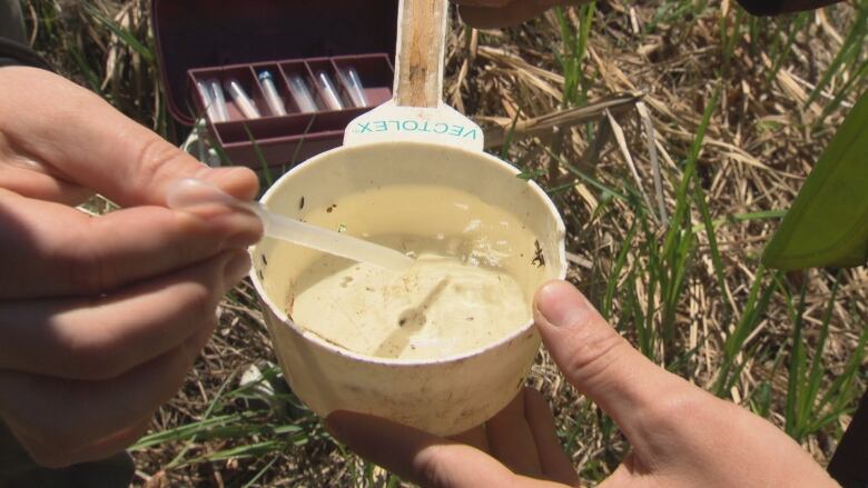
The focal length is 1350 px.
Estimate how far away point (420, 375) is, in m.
0.477
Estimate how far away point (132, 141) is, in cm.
47.0
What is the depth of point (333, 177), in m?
0.563
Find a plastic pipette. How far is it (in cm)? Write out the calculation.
Position in the image: (286, 225)
Edge pixels: (170, 187), (411, 265)
Size in pixels = sqrt((411 - 170)**2 + (265 - 187)**2) = 253 px
Physical size ~ 9.0 cm
Distance from the camera = focal length * physical size / size in pixels = 1350 * 9.0 / 253 = 48.0 cm
